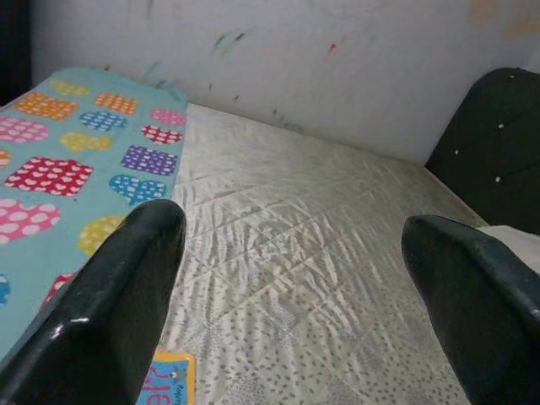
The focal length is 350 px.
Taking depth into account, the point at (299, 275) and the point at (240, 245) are 5.4 inches apart.
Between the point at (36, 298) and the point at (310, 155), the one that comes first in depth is the point at (36, 298).
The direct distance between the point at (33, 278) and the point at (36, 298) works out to 1.5 inches.
